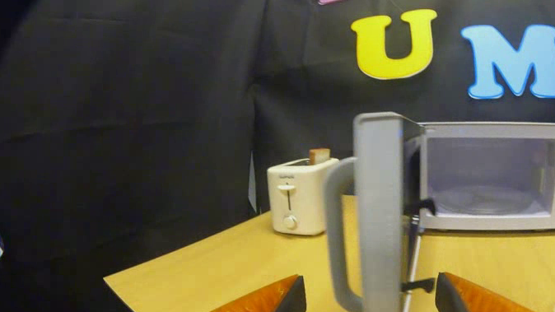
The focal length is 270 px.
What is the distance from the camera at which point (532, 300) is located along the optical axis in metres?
0.165

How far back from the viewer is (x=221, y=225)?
3.272 ft

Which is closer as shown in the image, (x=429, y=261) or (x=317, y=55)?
(x=429, y=261)

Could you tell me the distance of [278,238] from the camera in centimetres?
54.9

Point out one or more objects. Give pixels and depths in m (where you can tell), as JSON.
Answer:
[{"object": "white toaster", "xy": [299, 196], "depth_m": 0.525}, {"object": "white microwave", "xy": [510, 175]}, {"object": "wooden table", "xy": [548, 270], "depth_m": 0.201}, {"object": "curved handle", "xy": [336, 233], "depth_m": 0.198}]

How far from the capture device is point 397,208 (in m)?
0.157

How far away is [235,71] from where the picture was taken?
3.358 feet

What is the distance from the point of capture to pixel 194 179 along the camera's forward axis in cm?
92.4

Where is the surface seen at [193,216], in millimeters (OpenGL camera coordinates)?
(-312, -231, -909)

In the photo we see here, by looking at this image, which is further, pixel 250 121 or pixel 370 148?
pixel 250 121

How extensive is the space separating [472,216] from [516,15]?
775 mm

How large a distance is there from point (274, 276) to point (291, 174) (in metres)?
0.224

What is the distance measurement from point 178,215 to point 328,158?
573 mm

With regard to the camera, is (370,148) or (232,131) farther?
(232,131)

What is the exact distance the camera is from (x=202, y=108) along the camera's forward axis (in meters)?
0.934

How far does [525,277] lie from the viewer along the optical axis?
0.211 meters

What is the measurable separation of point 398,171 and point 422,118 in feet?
2.309

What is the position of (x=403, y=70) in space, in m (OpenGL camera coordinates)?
(0.383, 0.328, -0.762)
